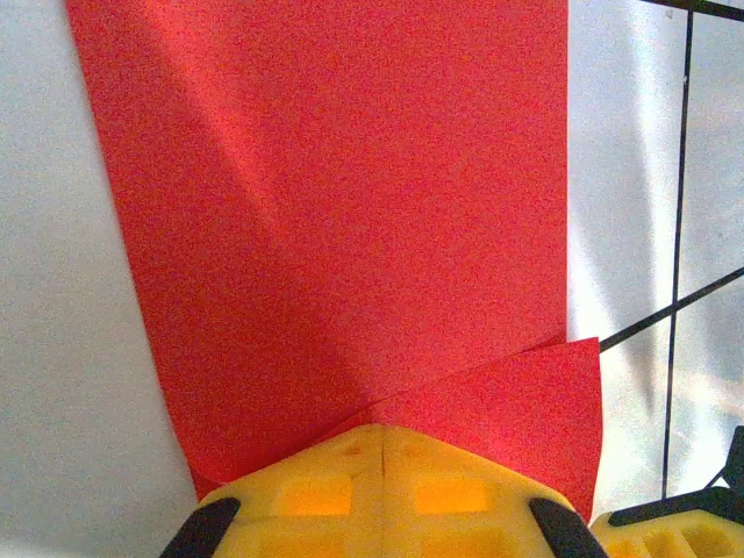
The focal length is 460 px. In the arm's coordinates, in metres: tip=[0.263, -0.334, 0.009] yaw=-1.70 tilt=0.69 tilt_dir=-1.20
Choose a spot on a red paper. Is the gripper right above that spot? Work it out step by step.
Red paper: at (337, 173)
Going straight down, the gripper lands at: (372, 446)
Gap right in the picture: about -0.008 m
Gap up in the picture: about 0.054 m
Picture right, in the arm's axes = (cos(yaw), sin(yaw)) = (cos(-1.70), sin(-1.70)) = (-0.129, -0.992)
Picture up, in the arm's axes = (-sin(yaw), cos(yaw)) = (0.992, -0.129)
Move = gap right * picture right + gap up * picture up = -0.008 * (-0.129, -0.992) + 0.054 * (0.992, -0.129) = (0.055, 0.001) m
Goal = tip + move = (0.263, -0.334) + (0.055, 0.001) = (0.318, -0.333) m
Length of the move = sqrt(0.055^2 + 0.001^2) = 0.055 m
Lined up (within 0.02 m)? 0.055 >= 0.02, so no
